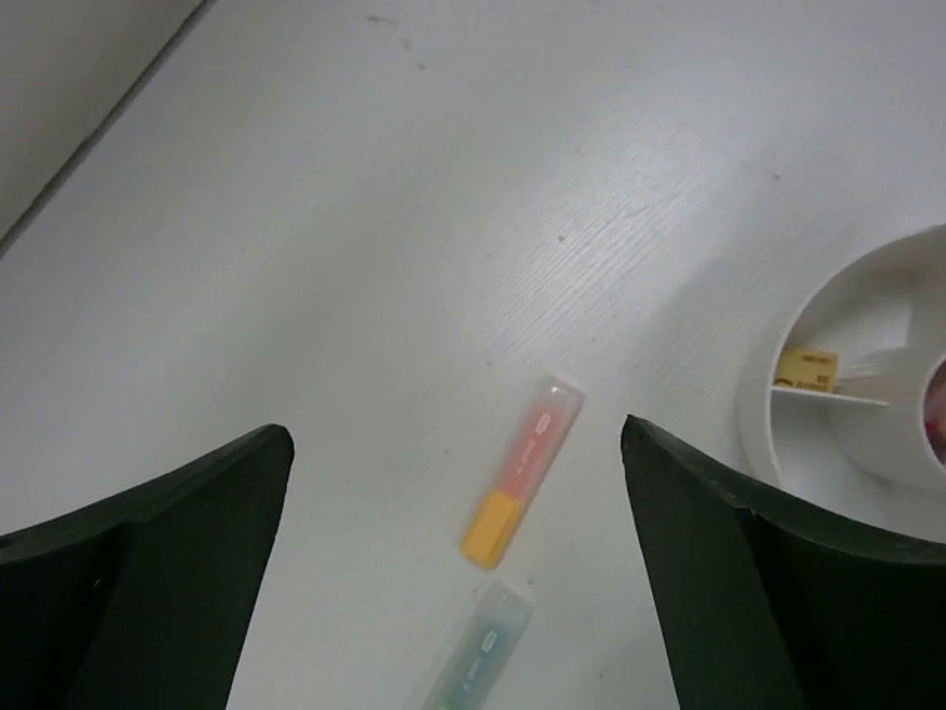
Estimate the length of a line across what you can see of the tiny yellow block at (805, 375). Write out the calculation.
Actual size ≈ 1.9 cm
Edges: (804, 390), (809, 350)
Apparent size = √((809 - 804)² + (390 - 350)²) = 40 px
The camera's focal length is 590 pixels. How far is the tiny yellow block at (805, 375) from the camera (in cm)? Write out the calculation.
Depth = focal length × actual size / apparent size = 590 × 1.9 / 40 = 28.0 cm
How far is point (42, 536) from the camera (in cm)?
7.9
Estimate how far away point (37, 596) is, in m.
0.07
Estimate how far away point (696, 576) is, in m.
0.10
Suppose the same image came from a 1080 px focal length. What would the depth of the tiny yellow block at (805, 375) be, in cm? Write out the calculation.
Depth = focal length × actual size / apparent size = 1080 × 1.9 / 40 = 51.3 cm
